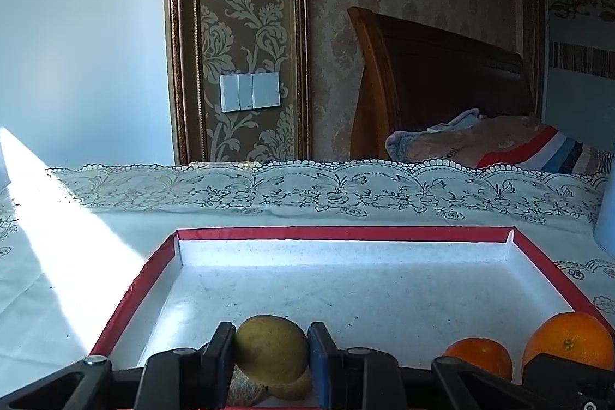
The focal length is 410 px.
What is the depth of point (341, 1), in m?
1.10
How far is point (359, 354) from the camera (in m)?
0.11
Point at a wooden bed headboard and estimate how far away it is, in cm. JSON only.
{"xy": [425, 74], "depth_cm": 130.5}
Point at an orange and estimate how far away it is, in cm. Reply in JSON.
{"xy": [488, 354], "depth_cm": 19.1}
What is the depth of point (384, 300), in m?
0.30
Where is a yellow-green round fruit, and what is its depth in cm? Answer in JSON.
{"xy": [270, 349], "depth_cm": 13.8}
